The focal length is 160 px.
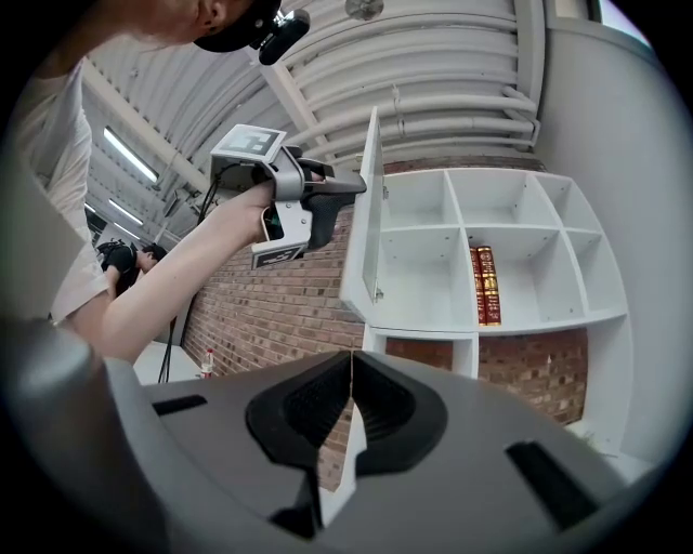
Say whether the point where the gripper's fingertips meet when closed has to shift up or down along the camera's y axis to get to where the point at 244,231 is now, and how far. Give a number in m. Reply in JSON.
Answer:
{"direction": "up", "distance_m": 0.098}

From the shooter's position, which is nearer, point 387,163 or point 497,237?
point 497,237

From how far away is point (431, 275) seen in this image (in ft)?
2.088

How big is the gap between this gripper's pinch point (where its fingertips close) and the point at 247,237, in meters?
0.146

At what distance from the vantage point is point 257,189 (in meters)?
0.152

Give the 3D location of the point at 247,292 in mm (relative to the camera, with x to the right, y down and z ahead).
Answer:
(-808, 153, 1166)

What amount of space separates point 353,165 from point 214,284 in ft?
6.013

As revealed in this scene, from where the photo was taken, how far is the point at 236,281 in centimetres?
128.6

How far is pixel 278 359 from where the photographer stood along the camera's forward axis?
2.736ft

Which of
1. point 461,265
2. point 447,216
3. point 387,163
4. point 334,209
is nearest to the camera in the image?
point 334,209

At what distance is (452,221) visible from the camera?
54.3 cm

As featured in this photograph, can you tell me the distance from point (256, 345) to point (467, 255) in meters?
1.200

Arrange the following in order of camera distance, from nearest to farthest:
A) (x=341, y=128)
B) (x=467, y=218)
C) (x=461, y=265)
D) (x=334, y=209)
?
(x=334, y=209)
(x=461, y=265)
(x=467, y=218)
(x=341, y=128)

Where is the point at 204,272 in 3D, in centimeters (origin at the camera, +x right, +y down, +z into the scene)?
(-16.0, -0.1, 14.5)

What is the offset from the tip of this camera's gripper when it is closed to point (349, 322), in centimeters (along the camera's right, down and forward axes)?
(0.4, 19.0, 67.5)

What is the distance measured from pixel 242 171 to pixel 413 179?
702 millimetres

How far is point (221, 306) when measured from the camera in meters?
1.249

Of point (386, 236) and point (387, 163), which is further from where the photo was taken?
point (387, 163)

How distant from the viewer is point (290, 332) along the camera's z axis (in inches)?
34.55

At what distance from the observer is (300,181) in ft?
0.480

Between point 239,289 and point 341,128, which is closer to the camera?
point 341,128

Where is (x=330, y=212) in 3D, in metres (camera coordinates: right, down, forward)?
(-0.026, -0.083, 0.214)

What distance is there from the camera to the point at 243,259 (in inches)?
54.38

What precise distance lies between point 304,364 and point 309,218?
0.137 m

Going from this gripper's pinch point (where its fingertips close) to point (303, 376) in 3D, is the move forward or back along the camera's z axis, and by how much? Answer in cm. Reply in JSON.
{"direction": "back", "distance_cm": 3.3}

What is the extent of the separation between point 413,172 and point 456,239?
14.07 inches

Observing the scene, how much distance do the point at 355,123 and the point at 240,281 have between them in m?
1.550
